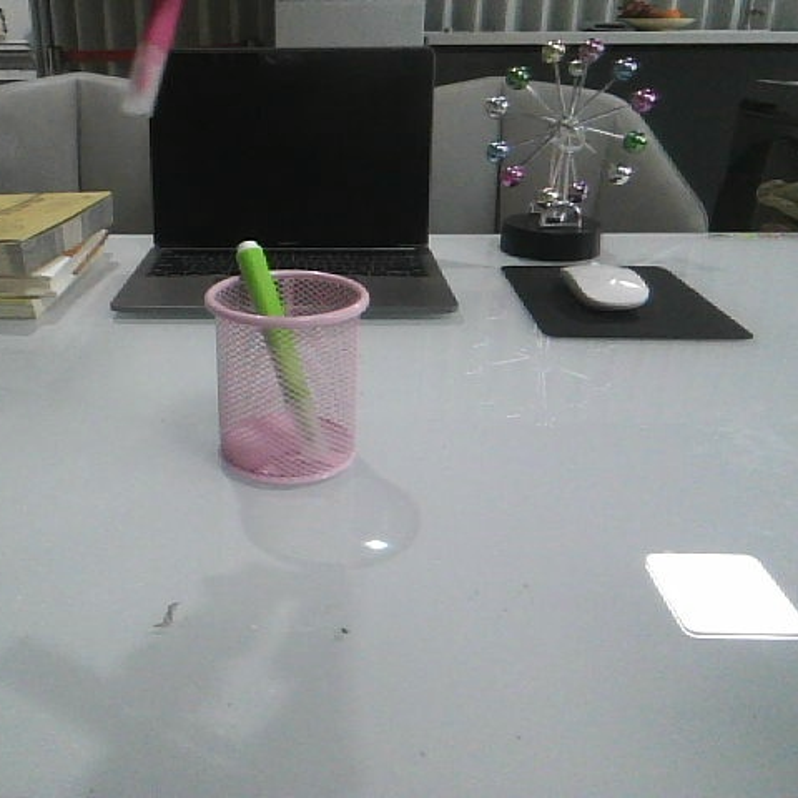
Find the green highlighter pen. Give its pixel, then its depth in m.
(261, 280), 0.468 m
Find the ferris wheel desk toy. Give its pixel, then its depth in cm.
(541, 162), 112.0 cm
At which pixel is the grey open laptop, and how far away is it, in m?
(318, 158), 0.872 m
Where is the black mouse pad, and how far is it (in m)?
(557, 301), 0.738 m
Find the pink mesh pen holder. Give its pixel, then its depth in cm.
(288, 341), 41.9 cm
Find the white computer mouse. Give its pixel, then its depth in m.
(604, 286), 0.706 m
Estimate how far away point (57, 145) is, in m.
1.25
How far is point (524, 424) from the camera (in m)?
0.52
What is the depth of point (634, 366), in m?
0.61
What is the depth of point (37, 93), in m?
1.25
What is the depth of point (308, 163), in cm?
87.4
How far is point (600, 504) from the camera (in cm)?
43.8
